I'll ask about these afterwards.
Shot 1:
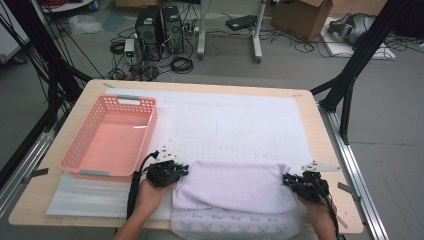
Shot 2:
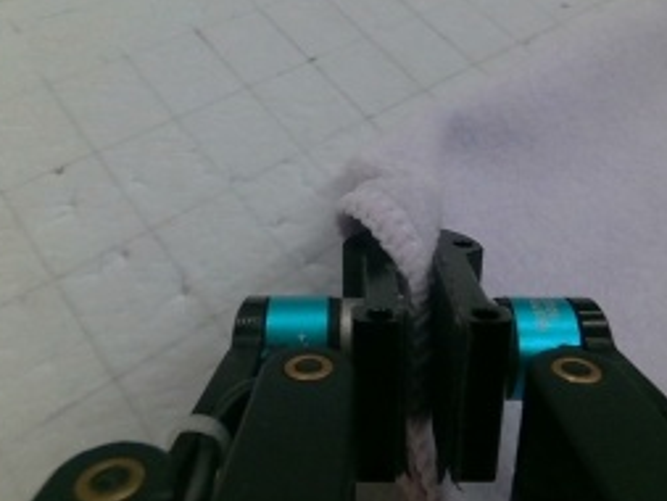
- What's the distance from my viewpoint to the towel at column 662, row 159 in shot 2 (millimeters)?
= 149
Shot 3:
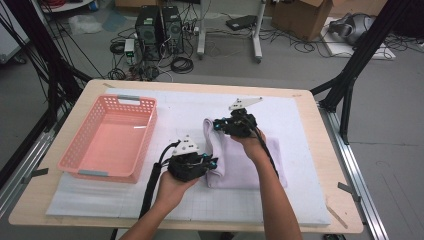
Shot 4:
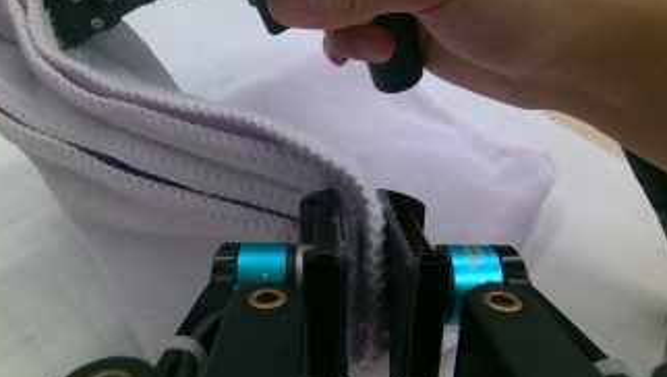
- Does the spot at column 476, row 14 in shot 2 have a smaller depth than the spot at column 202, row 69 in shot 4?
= yes
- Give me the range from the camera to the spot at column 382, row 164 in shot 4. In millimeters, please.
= 271
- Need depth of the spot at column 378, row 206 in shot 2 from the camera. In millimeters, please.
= 96
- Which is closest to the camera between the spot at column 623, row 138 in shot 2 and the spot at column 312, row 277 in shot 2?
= spot at column 312, row 277 in shot 2
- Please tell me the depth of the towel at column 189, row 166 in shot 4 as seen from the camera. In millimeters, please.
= 114
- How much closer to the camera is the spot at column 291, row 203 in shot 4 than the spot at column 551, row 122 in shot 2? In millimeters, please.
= 30
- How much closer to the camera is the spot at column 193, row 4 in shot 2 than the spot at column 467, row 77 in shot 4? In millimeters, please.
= 34
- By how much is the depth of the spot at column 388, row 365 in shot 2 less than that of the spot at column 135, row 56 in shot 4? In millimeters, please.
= 74
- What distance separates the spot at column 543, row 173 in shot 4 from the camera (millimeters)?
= 306
